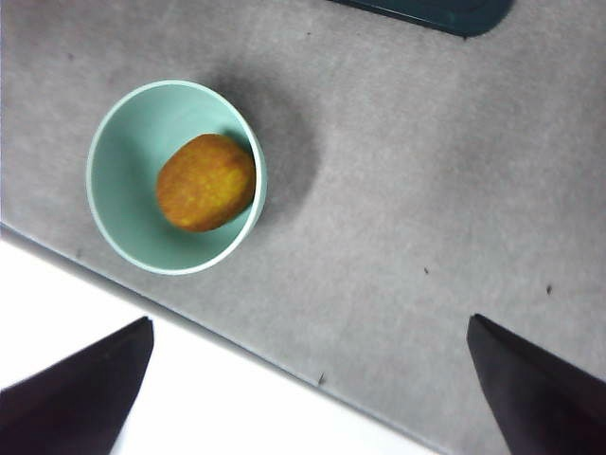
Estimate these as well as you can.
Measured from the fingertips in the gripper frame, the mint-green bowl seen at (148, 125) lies 0.112 m to the left, 0.030 m up and 0.196 m forward.
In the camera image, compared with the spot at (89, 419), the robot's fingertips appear higher.
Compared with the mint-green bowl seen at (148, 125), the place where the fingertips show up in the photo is lower.
